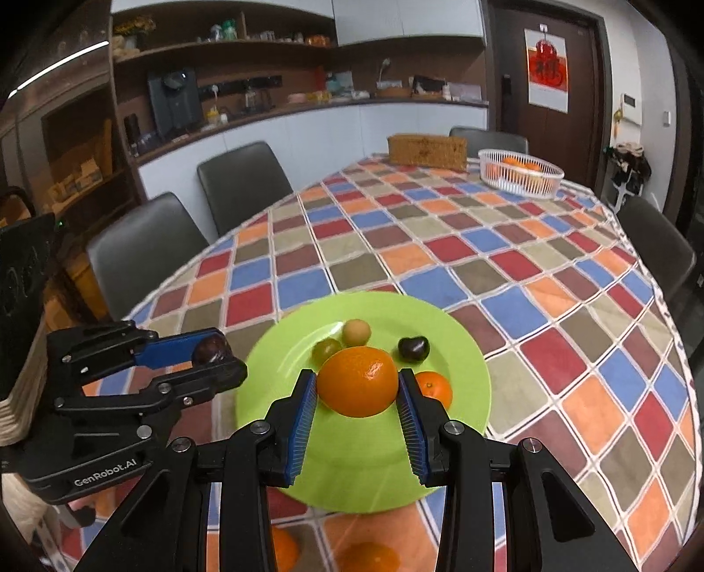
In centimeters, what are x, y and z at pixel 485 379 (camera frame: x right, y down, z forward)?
(10.8, 6.3, 20.3)

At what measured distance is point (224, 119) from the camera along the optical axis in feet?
3.608

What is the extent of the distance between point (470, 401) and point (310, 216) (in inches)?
18.38

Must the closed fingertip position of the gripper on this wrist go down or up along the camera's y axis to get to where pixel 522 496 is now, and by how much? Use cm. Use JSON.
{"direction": "down", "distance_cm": 1.7}

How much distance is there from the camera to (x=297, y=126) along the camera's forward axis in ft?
3.854

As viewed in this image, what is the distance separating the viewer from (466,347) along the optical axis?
9.11 inches

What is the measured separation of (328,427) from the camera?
205 millimetres

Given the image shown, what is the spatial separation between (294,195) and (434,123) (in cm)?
138.7

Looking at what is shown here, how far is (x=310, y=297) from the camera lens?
0.339m

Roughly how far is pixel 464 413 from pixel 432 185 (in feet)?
1.922

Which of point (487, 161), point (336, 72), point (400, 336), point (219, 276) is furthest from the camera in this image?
point (336, 72)

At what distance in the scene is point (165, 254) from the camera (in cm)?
67.6

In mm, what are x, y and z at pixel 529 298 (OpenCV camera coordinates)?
(219, -6, 294)

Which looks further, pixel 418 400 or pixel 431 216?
pixel 431 216

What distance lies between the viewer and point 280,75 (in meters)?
1.338

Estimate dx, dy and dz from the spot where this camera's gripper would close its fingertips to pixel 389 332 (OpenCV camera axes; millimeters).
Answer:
(32, -7, 142)

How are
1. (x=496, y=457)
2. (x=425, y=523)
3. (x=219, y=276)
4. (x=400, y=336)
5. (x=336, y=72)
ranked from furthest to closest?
(x=336, y=72) > (x=219, y=276) > (x=400, y=336) > (x=425, y=523) > (x=496, y=457)

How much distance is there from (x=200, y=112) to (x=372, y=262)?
138.3 cm

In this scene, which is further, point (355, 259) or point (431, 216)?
point (431, 216)

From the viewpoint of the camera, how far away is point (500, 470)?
0.064 meters

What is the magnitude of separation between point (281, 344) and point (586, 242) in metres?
0.574

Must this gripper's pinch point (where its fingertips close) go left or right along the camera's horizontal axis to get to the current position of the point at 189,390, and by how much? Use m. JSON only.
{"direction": "left", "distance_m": 0.081}

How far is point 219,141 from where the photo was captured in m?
0.854

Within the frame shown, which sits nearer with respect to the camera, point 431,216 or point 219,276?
point 219,276

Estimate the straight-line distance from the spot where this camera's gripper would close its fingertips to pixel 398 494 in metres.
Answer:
0.096

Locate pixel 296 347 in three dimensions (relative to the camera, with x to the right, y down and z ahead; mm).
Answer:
(-59, 44, 264)

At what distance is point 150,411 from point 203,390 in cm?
3.2
